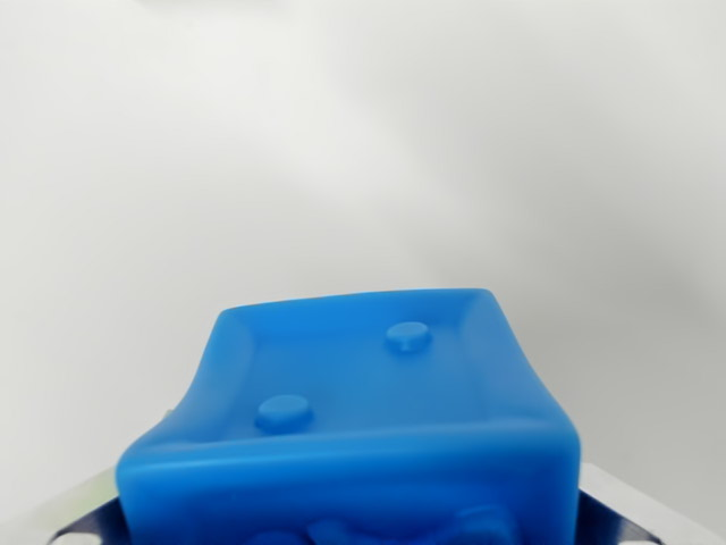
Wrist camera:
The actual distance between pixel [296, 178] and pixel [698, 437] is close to 23cm.
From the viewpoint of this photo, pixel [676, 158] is 25cm away.
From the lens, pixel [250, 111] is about 24cm away.
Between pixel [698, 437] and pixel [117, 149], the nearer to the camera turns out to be pixel [117, 149].
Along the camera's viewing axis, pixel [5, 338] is 27cm out.
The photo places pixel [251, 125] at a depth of 24cm.
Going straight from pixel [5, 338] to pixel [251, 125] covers 15cm.
